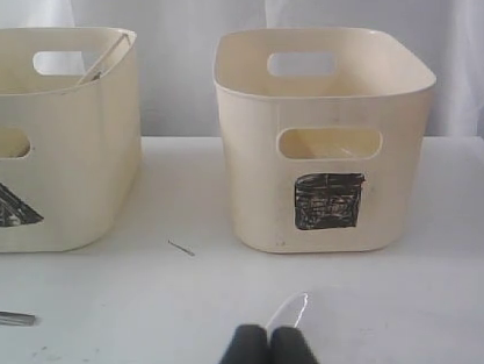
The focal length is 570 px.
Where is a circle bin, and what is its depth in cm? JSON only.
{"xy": [322, 148], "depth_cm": 48.7}
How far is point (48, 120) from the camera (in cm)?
41.4
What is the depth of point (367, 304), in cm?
41.8
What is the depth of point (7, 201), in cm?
44.6
